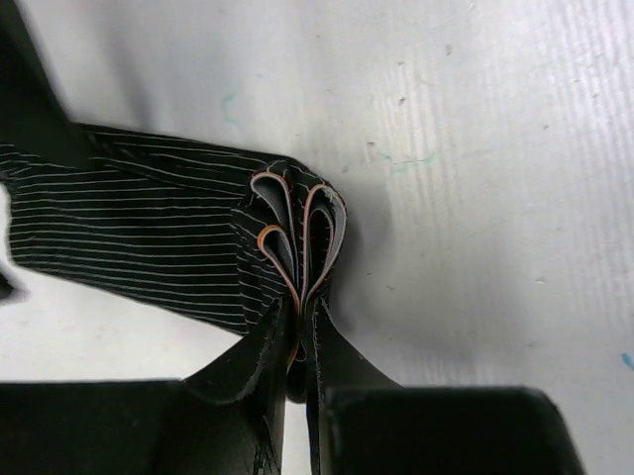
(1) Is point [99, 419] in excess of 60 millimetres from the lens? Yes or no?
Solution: no
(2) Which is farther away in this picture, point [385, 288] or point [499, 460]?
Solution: point [385, 288]
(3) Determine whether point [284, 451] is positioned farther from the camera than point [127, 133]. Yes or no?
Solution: no
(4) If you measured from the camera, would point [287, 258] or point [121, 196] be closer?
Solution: point [287, 258]
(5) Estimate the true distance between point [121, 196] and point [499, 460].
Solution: about 224 millimetres
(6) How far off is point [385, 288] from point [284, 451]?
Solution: about 99 millimetres
